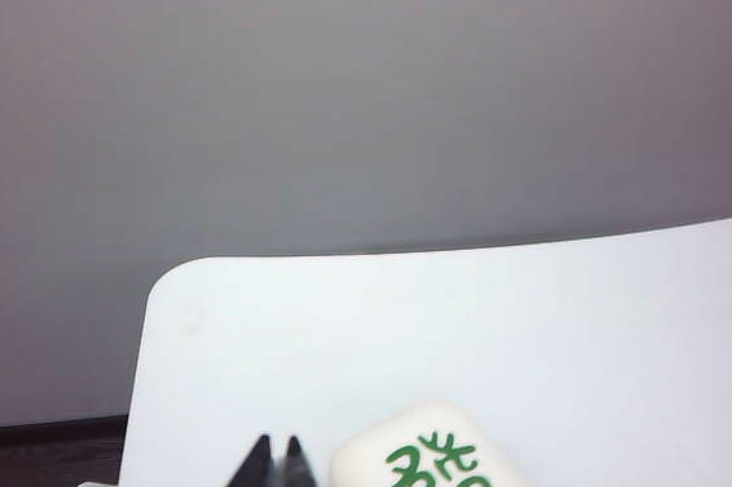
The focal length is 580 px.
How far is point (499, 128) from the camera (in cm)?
86.4
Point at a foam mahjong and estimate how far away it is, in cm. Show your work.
Pixel: (444, 485)
Opposite edges: (331, 467), (514, 467)
Apparent size = 514 - 331 = 183 px
True size ≈ 8.9 cm
Distance = focal length · true size / apparent size = 580 · 8.9 / 183 = 28.2 cm
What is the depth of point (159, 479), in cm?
33.9
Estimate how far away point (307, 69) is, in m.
0.778
